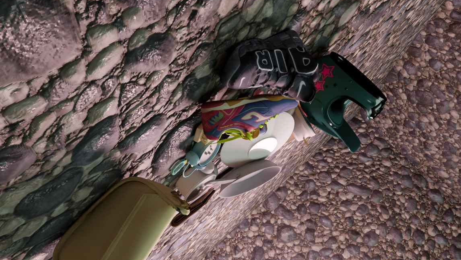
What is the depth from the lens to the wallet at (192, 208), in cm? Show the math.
Edge pixels: (170, 225), (215, 191)
Real size across the line of sight ≈ 15.1 cm
Size in pixels = √((215 - 170)² + (225 - 191)²) = 56 px
Focal length ≈ 370 px
Depth = focal length · real size / size in pixels = 370 · 15.1 / 56 = 99.8 cm
